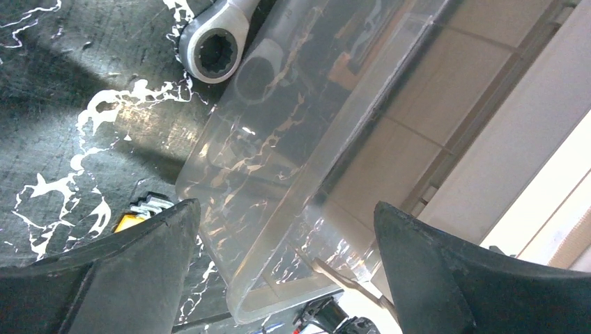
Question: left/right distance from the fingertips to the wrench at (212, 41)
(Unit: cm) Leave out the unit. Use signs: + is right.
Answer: -4.3

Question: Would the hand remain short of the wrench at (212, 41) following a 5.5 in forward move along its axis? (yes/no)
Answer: no

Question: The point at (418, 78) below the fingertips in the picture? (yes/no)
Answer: no

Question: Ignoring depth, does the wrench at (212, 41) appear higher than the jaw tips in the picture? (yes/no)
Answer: yes

